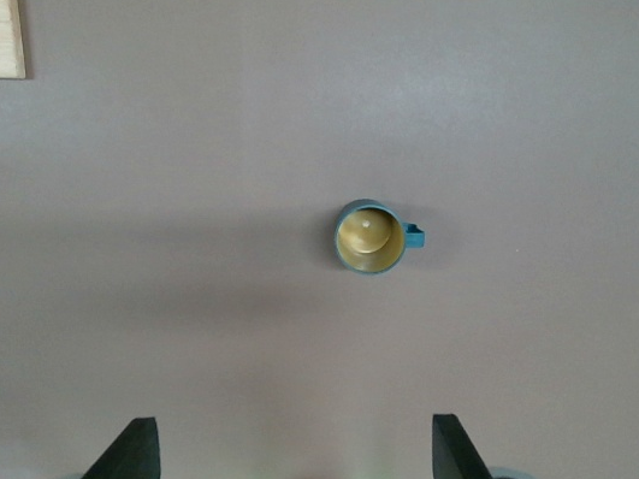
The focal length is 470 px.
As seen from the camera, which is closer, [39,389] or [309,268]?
[309,268]

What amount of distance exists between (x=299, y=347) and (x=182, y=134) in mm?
332

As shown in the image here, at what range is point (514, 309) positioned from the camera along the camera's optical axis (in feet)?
2.087

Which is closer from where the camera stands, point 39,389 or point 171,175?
point 171,175

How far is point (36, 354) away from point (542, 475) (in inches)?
30.69

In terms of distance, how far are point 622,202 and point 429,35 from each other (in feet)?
1.092

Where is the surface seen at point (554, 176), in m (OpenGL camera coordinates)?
(0.305, 0.082, -0.600)

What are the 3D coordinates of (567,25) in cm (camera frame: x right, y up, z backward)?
(30.2, 26.0, -56.6)

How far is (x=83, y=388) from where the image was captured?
69.5cm

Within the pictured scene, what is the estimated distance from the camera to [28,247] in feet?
2.156

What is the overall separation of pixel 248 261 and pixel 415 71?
0.330 metres

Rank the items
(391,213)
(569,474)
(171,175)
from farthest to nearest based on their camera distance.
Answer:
(569,474) → (171,175) → (391,213)

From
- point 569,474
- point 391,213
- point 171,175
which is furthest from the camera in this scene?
point 569,474

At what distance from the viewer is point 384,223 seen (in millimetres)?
614

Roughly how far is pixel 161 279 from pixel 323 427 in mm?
321

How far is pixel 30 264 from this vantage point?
26.04 inches

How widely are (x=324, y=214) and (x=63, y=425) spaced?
52.0cm

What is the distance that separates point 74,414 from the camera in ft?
2.311

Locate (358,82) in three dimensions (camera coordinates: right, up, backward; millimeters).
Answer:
(49, 198, -592)

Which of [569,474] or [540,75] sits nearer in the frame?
[540,75]

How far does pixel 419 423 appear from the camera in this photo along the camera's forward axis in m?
0.676

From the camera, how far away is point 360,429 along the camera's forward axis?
2.241ft

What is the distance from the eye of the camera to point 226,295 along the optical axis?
65.5 centimetres
